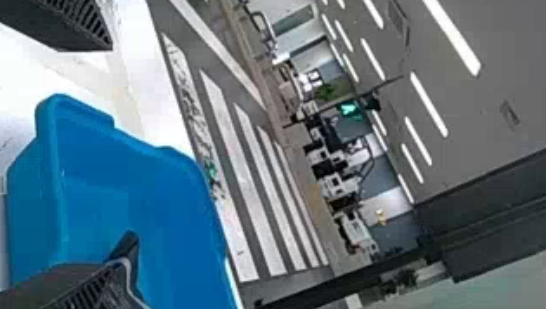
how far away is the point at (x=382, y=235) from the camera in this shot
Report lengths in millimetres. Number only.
11107

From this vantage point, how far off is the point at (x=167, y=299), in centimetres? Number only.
40.4

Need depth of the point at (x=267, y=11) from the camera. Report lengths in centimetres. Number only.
772.0

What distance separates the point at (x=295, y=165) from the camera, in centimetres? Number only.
737.7

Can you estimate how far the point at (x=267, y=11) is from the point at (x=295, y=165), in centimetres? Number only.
322.2

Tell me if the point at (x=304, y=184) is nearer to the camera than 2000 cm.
yep

